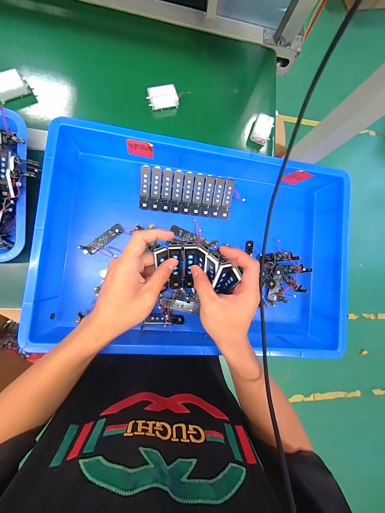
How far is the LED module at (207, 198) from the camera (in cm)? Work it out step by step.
Edges: (211, 175), (204, 216)
Real span ≈ 8.4 cm
Apparent span = √((211 − 204)² + (216 − 175)²) = 42 px
Focal length ≈ 190 px
Distance from the camera = focal length × real span / apparent span = 190 × 8.4 / 42 = 38.0 cm
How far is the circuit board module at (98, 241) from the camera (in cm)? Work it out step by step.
Edges: (82, 251), (123, 228)
Real span ≈ 8.9 cm
Apparent span = √((123 − 82)² + (251 − 228)²) = 47 px
Distance from the camera = focal length × real span / apparent span = 190 × 8.9 / 47 = 36.0 cm
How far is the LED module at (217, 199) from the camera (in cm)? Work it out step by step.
Edges: (220, 177), (214, 217)
Real span ≈ 8.3 cm
Apparent span = √((220 − 214)² + (217 − 177)²) = 40 px
Distance from the camera = focal length × real span / apparent span = 190 × 8.3 / 40 = 39.4 cm
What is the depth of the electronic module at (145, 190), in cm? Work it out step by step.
Edges: (146, 165), (144, 209)
Real span ≈ 8.6 cm
Apparent span = √((146 − 144)² + (209 − 165)²) = 44 px
Distance from the camera = focal length × real span / apparent span = 190 × 8.6 / 44 = 37.1 cm
